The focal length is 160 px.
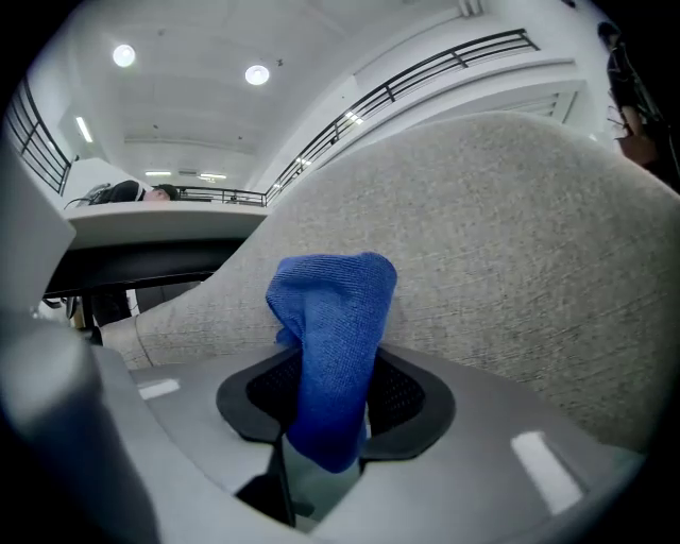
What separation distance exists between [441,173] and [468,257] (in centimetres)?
6.7

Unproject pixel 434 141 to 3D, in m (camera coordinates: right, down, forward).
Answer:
(0.082, -0.108, 0.105)

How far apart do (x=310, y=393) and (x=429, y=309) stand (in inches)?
3.42

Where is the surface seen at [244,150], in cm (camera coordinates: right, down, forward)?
(-385.1, -481.8, 519.0)

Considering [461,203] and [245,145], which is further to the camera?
[245,145]

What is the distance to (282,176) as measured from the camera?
4545 mm

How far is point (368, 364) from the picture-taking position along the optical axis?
74mm

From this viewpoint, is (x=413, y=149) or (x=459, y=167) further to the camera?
(x=413, y=149)

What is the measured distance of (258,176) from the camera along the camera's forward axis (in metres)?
6.033

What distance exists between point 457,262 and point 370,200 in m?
0.082

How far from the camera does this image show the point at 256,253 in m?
0.139

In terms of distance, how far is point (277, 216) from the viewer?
0.151 meters

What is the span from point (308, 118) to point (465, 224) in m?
5.670

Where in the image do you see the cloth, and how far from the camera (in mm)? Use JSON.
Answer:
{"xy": [330, 313], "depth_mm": 75}

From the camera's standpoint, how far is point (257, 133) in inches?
177.81

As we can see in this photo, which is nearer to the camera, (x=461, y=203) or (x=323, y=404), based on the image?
(x=323, y=404)

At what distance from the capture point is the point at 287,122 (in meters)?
3.848

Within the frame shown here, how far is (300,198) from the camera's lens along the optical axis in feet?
0.499

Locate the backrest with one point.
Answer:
(510, 245)
